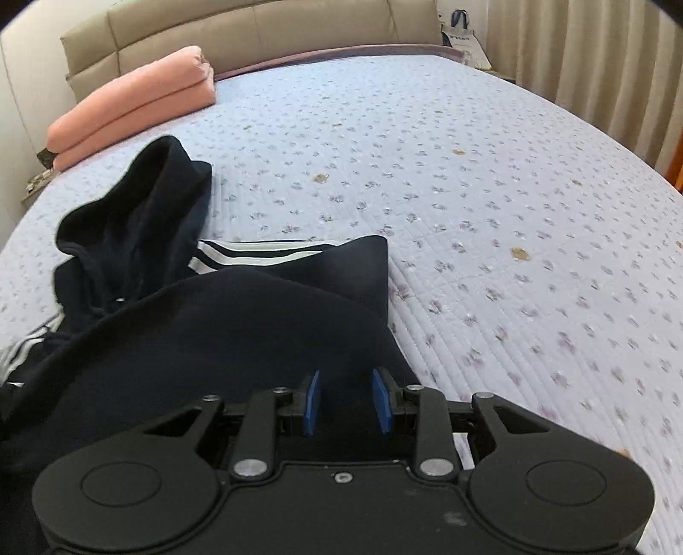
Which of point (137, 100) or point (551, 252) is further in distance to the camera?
point (137, 100)

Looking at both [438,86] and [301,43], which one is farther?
[301,43]

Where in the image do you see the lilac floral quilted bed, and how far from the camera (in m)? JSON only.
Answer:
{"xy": [491, 214], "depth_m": 0.327}

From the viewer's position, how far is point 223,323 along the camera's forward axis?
179mm

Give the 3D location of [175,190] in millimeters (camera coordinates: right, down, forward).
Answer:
(-200, -138, 320)

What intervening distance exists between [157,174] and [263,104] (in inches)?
18.50

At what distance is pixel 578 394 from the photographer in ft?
0.610

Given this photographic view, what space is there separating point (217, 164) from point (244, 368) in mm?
430

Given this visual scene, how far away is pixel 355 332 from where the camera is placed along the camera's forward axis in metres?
0.177

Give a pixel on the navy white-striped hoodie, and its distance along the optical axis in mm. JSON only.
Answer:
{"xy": [239, 324], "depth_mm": 179}

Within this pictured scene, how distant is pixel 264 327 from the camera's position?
179 mm

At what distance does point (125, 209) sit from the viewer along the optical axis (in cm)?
35.1

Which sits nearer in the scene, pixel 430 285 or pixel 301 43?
pixel 430 285

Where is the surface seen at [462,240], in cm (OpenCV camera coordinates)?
(12.0, -6.6, 30.0)

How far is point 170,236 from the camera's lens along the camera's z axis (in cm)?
29.8

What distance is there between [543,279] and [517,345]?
8.8 cm

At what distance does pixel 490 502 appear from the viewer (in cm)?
4.5

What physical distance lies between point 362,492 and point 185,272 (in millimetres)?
277

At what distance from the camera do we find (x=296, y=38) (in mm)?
1031
